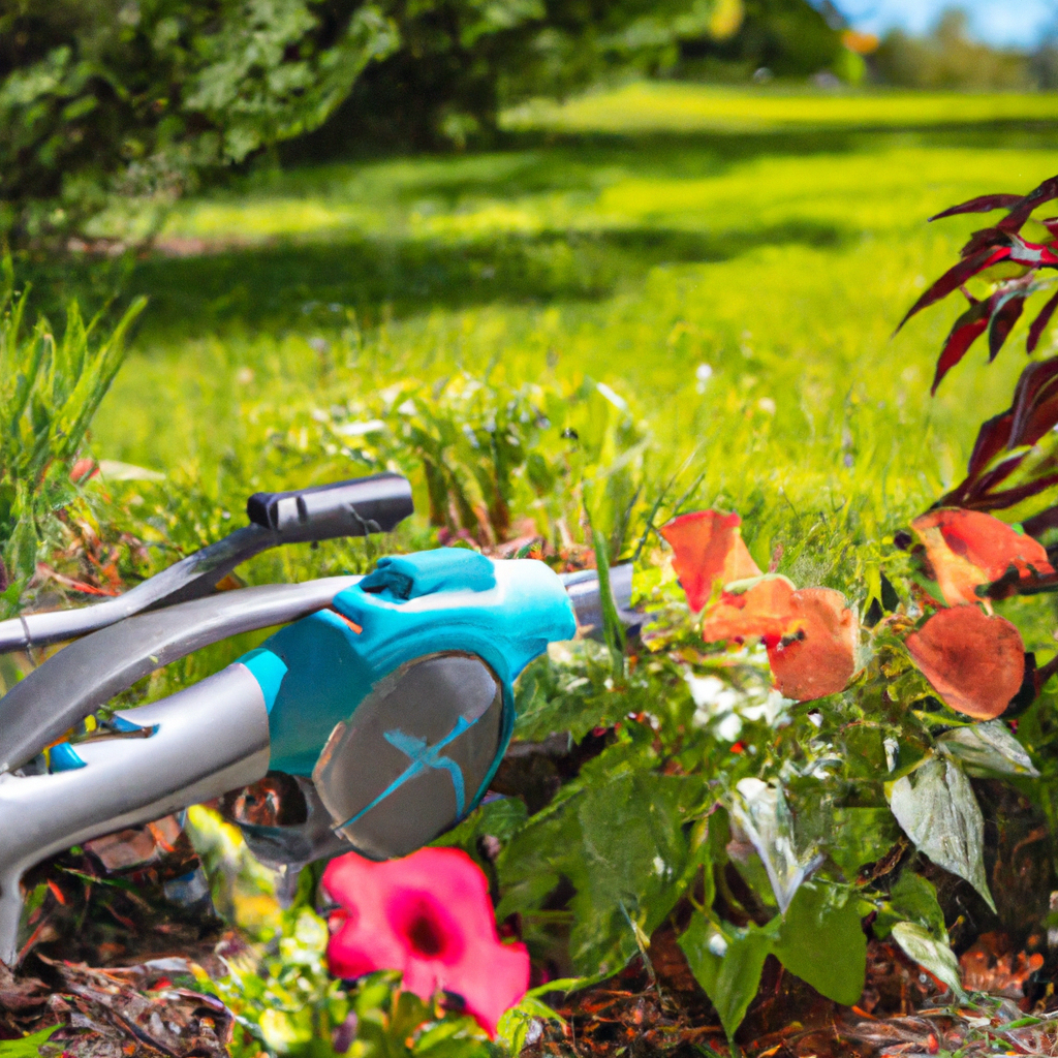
how far away is the green leaf near [626, 866] from the camera in this shot
Options: 77.6 centimeters | 19.9 centimeters | 31.3 centimeters | 49.3 centimeters
Answer: 77.6 centimeters
How wide should I open the fingers to get around the turquoise plastic housing near [402, 633]?
Options: 7.0 centimeters | 11.3 centimeters | 18.4 centimeters
Answer: 11.3 centimeters
Along its longest axis, how long is the pink flower near [427, 929]?
Options: 34.6 centimeters | 15.7 centimeters | 10.5 centimeters | 23.3 centimeters
Answer: 10.5 centimeters
Grasp planning: width of the gray metal shaft near [593, 600]?
Options: 5.6 centimeters | 17.9 centimeters | 10.0 centimeters | 3.1 centimeters
Answer: 3.1 centimeters
please estimate depth for the pink flower near [427, 929]
Options: 18.9 centimeters | 157.3 centimeters | 77.6 centimeters | 38.3 centimeters
Answer: 77.6 centimeters
What would the black rubber grip near [334, 508] measure tip to tip?
Options: 7.7 centimeters | 3.7 centimeters
Answer: 7.7 centimeters
